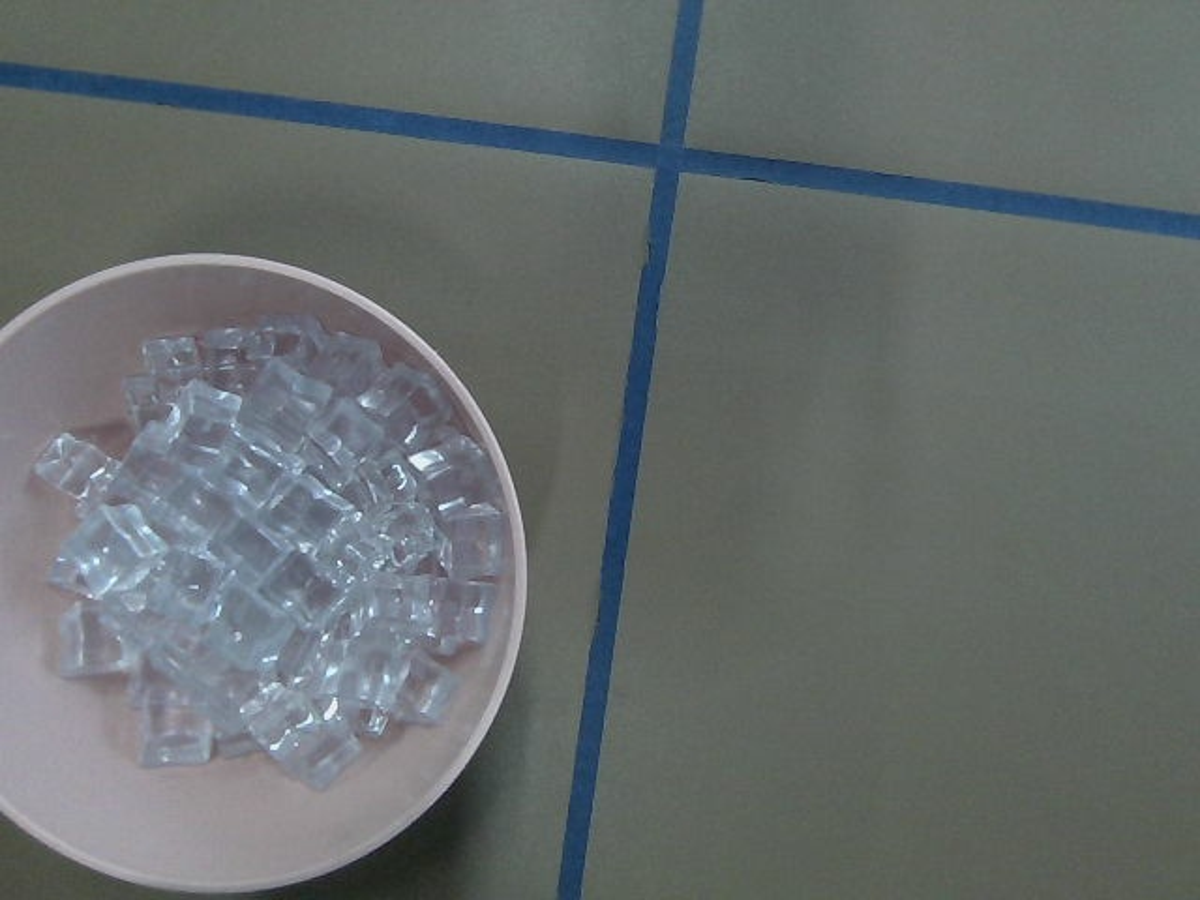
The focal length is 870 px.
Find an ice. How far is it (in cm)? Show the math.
Position in the image: (89, 647)
Edges: (91, 603), (97, 674)
Size in pixels = sqrt((97 - 91)**2 + (674 - 603)**2) = 71 px
Actual size ~ 2.7 cm
Distance = focal length * actual size / size in pixels = 870 * 2.7 / 71 = 33.1 cm
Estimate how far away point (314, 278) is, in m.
0.273
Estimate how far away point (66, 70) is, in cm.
36.7
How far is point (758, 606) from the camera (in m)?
0.367
